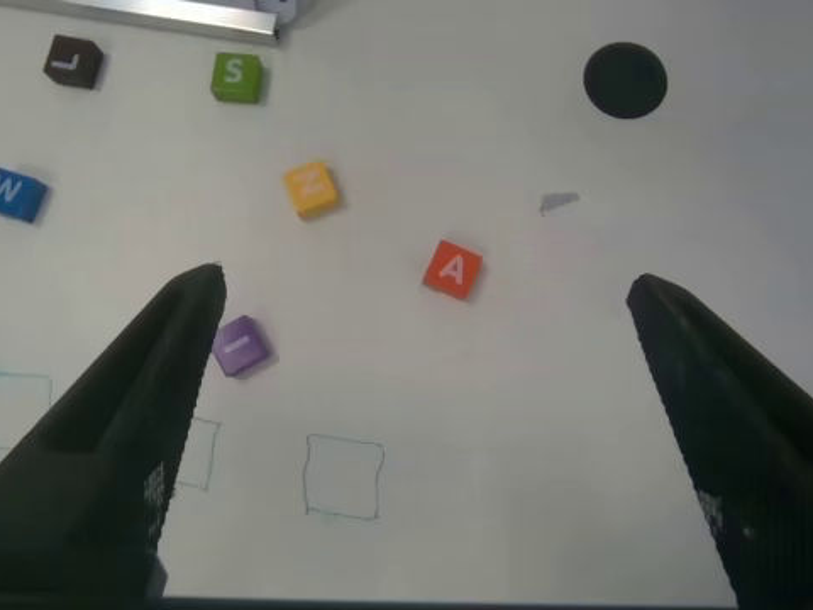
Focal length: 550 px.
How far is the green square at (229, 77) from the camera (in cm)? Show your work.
Real size ≈ 3.4 cm
Edges: (212, 76), (261, 80)
Size in pixels = sqrt((261 - 212)^2 + (80 - 76)^2) = 49 px
Distance = focal length * real size / size in pixels = 550 * 3.4 / 49 = 38.2 cm
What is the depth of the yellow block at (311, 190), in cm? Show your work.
Real size ≈ 3.2 cm
Edges: (303, 167), (319, 211)
Size in pixels = sqrt((319 - 303)^2 + (211 - 167)^2) = 47 px
Distance = focal length * real size / size in pixels = 550 * 3.2 / 47 = 37.4 cm
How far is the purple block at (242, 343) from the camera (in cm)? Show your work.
Real size ≈ 3.2 cm
Edges: (216, 359), (260, 334)
Size in pixels = sqrt((260 - 216)^2 + (359 - 334)^2) = 51 px
Distance = focal length * real size / size in pixels = 550 * 3.2 / 51 = 34.5 cm
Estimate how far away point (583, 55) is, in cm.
39.4
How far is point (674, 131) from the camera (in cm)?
38.5
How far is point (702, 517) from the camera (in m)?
0.346
